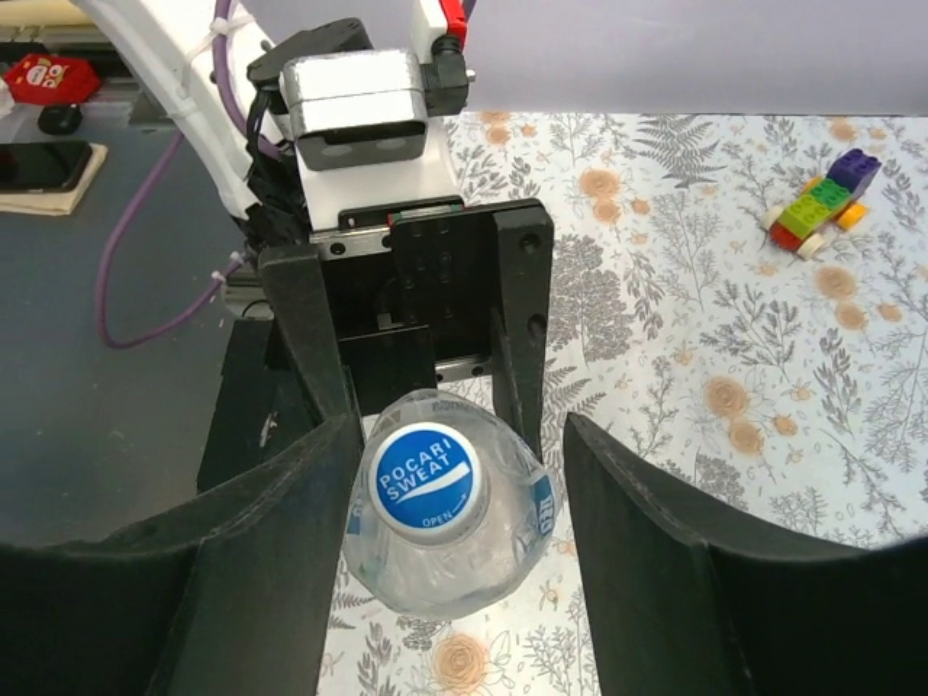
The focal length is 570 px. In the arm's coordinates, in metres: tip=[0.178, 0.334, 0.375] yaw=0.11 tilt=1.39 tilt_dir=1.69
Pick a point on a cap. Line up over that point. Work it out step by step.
Cap: pixel (427, 482)
Where the gripper would land: (459, 427)
Gap right in the image: about -0.008 m
Gap up in the image: about -0.015 m
Image right, in the arm's axes = (cos(yaw), sin(yaw)) = (cos(0.11), sin(0.11)) = (0.994, 0.110)
Image up, in the arm's axes = (-sin(yaw), cos(yaw)) = (-0.110, 0.994)
Move = gap right * image right + gap up * image up = -0.008 * (0.994, 0.110) + (-0.015) * (-0.110, 0.994) = (-0.006, -0.016) m
Goal = tip + move = (0.178, 0.334) + (-0.006, -0.016) = (0.172, 0.318) m
Length of the move = sqrt((-0.006)^2 + (-0.016)^2) = 0.017 m
Already lined up (within 0.02 m)? 0.017 < 0.02, so yes
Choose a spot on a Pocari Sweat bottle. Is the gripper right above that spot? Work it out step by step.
Pocari Sweat bottle: pixel (453, 515)
Where the gripper would land: (459, 427)
Gap right in the image: about -0.002 m
Gap up in the image: about -0.023 m
Image right, in the arm's axes = (cos(yaw), sin(yaw)) = (cos(0.11), sin(0.11)) = (0.994, 0.110)
Image up, in the arm's axes = (-sin(yaw), cos(yaw)) = (-0.110, 0.994)
Move = gap right * image right + gap up * image up = -0.002 * (0.994, 0.110) + (-0.023) * (-0.110, 0.994) = (0.001, -0.023) m
Goal = tip + move = (0.178, 0.334) + (0.001, -0.023) = (0.179, 0.311) m
Length of the move = sqrt(0.001^2 + (-0.023)^2) = 0.023 m
Lined up (within 0.02 m)? 0.023 >= 0.02, so no
